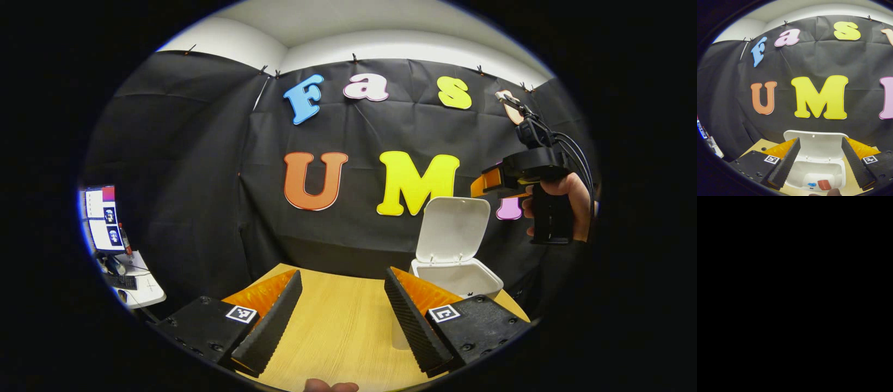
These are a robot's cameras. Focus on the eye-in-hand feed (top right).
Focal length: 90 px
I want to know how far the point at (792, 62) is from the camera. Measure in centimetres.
56 centimetres.

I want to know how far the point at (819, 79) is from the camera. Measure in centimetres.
48 centimetres.

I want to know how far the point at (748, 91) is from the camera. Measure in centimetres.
77 centimetres.

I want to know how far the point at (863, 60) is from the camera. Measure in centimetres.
36 centimetres.

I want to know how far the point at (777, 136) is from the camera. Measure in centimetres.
68 centimetres.

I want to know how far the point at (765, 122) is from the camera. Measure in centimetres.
72 centimetres.

